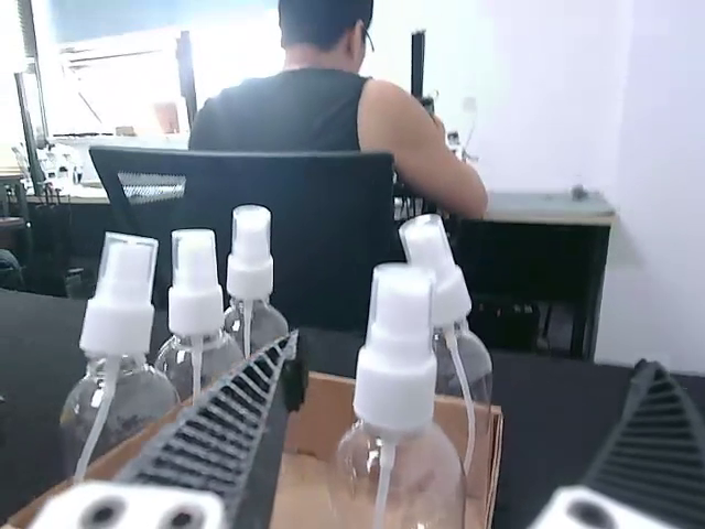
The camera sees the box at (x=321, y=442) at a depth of 289 millimetres.
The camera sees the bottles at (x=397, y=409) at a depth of 135 millimetres.
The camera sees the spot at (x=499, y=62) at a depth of 1990 millimetres.
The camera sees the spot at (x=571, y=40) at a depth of 1841 millimetres.
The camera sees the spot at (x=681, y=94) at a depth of 1423 millimetres.
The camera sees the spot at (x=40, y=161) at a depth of 2107 millimetres.
